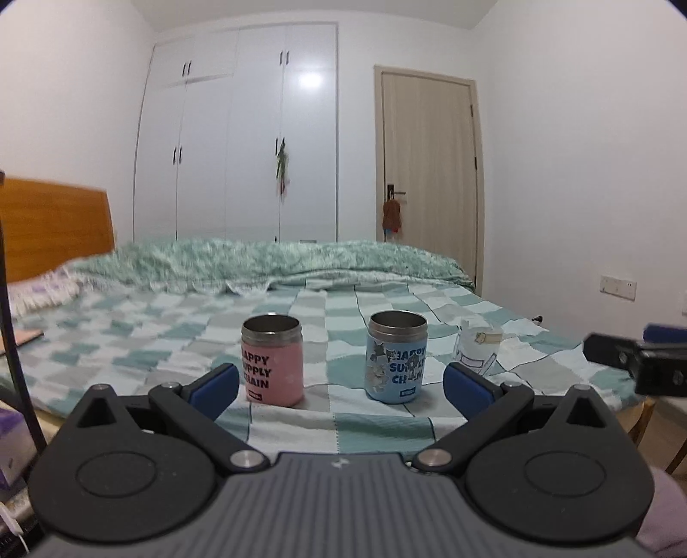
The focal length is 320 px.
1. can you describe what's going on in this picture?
it's a bedroom with a big bed covered in a green and white checked sheet, and a few cup-like containers are standing on it. behind the bed there's a tall white wardrobe and a light wooden door. black gripper parts with blue pads show up at the bottom of the view.
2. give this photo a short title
cups on a checked bed
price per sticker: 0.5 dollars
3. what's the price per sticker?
0.5 dollars
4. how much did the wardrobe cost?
can't tell the wardrobe's price from a photo.
5. Which object has the greater depth, the blue cup seen at (397, 357) or the bed seen at (129, 318)?
the bed
6. From this vantage point, how far off is the pink cup seen at (273, 361)? Use centimeters. Roughly is fine. Spell it out.
thirty-seven centimetres
